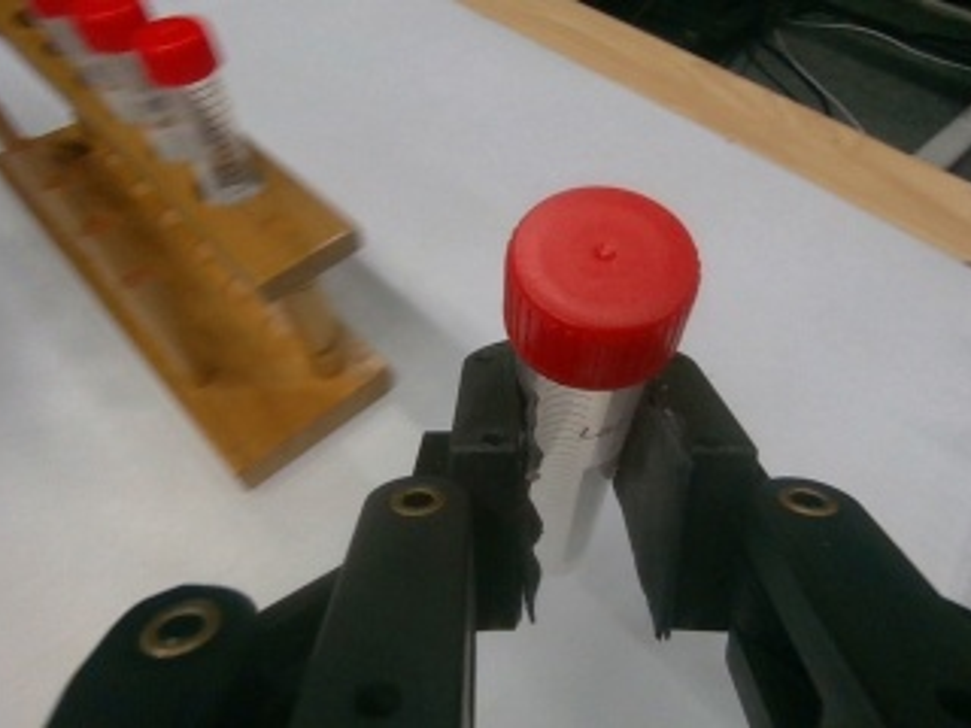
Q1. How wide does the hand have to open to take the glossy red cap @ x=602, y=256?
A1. 0.8 inches

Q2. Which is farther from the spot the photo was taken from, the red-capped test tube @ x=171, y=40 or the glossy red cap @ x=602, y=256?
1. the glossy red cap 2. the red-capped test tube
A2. 2

